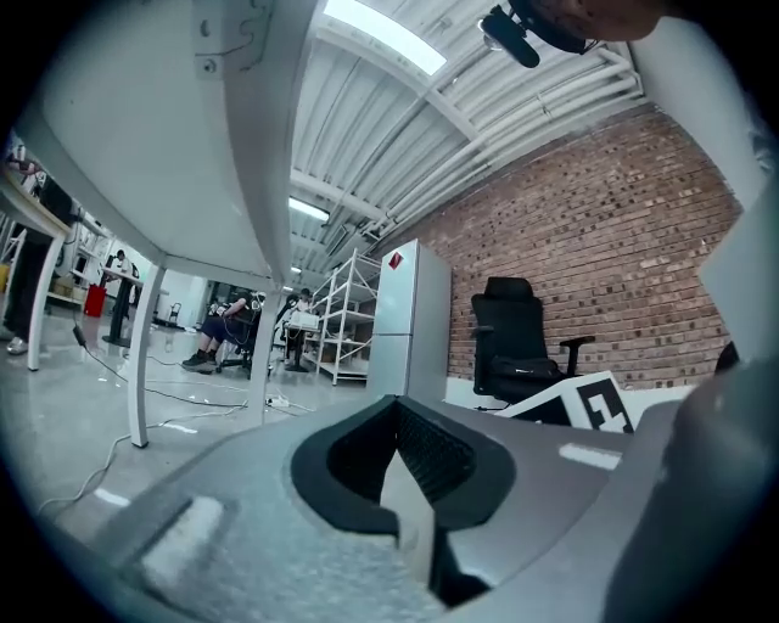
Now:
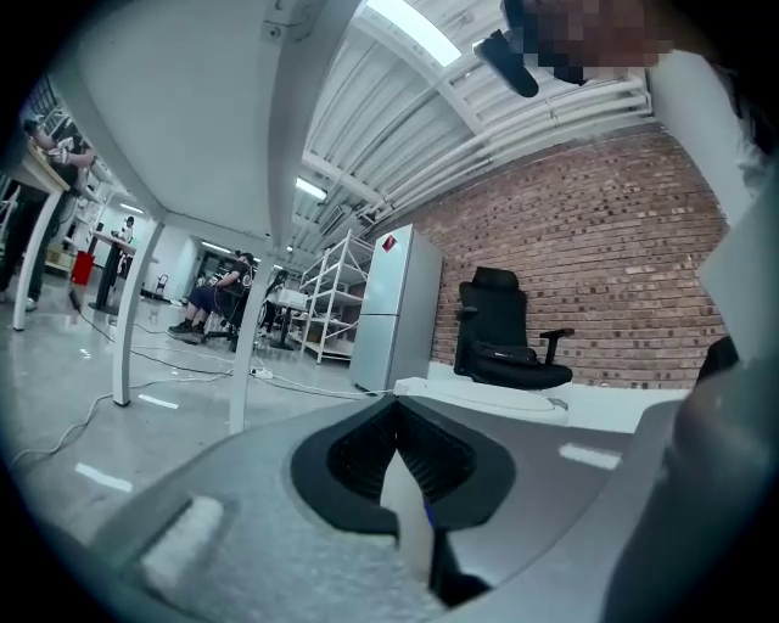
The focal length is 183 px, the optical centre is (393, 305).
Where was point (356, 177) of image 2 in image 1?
[356, 195]
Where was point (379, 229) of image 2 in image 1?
[384, 244]
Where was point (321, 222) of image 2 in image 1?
[327, 242]
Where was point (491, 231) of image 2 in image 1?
[498, 238]
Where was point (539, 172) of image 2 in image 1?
[540, 171]
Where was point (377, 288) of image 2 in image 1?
[389, 304]
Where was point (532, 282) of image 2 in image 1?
[546, 288]
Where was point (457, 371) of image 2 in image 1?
[476, 390]
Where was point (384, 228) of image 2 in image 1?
[389, 243]
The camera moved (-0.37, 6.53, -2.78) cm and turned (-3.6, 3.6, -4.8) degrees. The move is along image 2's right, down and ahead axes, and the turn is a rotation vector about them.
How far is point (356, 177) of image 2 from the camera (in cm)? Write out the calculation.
Match in image 1: (356, 195)
Lens distortion: too large to triangulate
Depth by eye: about 259.3 cm
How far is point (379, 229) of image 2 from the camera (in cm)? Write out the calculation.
Match in image 1: (384, 244)
Lens distortion: small
Without the rotation = (384, 244) rotated by (3.6, -3.6, 4.8) degrees = (378, 230)
Parallax in x = 378 - 379 = -1 px, too small to triangulate
Depth by eye: about 335.9 cm
